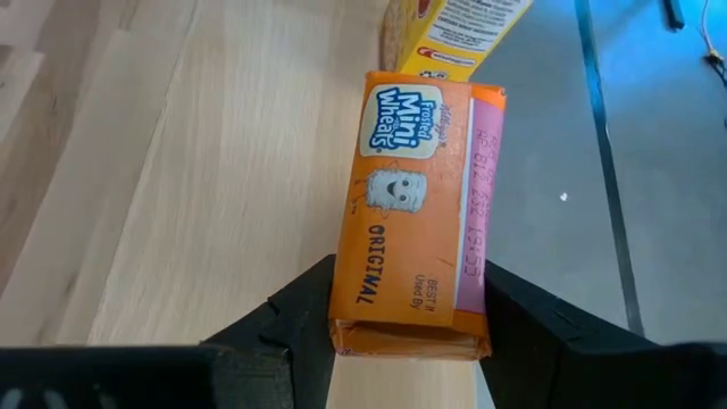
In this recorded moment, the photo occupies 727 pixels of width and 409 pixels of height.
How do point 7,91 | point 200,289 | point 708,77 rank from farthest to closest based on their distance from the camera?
point 708,77
point 7,91
point 200,289

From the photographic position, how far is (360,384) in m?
0.188

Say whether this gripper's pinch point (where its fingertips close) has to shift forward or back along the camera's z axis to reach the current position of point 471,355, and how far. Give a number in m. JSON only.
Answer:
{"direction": "back", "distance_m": 0.023}

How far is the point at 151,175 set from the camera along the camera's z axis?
194 mm

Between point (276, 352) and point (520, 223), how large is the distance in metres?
1.571

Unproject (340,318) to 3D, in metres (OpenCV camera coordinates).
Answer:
(-0.007, 0.025, 0.080)

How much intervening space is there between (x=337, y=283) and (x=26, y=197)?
35.4 cm

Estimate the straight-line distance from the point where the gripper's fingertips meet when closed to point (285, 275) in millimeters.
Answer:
105

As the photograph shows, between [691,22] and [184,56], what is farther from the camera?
[691,22]

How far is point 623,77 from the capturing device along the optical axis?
6.585 ft

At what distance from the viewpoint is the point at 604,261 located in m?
1.553

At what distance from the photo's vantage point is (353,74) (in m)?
0.251

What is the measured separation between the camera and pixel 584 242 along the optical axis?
61.24 inches

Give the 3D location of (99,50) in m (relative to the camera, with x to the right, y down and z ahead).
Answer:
(-0.266, -0.151, 0.358)

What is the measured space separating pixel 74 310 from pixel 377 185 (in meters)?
0.319

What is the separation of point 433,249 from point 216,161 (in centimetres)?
16.2

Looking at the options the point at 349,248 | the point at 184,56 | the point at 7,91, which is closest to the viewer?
the point at 349,248

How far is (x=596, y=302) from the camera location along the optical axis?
1.476 m

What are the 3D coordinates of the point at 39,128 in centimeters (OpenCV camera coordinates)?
(-29.1, -6.6, 32.0)

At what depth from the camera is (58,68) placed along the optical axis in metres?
0.342

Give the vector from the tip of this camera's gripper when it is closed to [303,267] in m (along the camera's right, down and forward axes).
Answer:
(-0.047, 0.016, 0.091)

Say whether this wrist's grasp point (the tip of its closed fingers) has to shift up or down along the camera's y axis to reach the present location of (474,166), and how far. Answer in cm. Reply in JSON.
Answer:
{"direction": "up", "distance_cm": 2.8}

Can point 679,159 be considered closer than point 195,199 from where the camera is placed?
No

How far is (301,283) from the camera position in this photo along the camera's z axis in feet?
0.274

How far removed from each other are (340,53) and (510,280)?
21.4 centimetres

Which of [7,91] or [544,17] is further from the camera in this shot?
[544,17]

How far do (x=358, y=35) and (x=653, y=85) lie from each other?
247.8 cm
